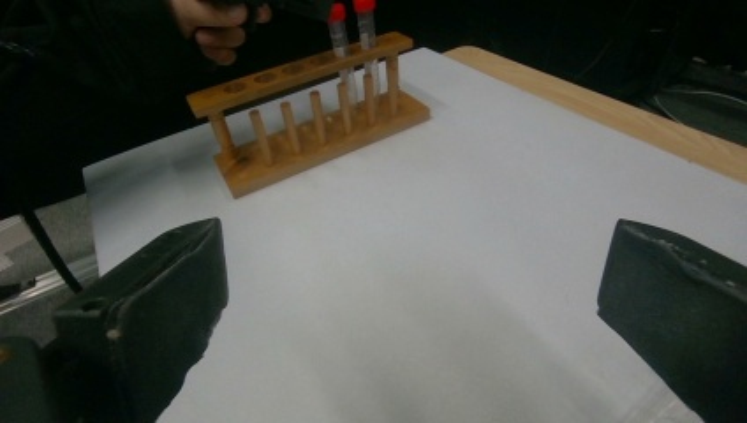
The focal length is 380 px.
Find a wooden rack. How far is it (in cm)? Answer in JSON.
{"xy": [256, 163], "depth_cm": 39.2}
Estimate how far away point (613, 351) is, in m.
0.238
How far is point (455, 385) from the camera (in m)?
0.231
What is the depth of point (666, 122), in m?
0.444
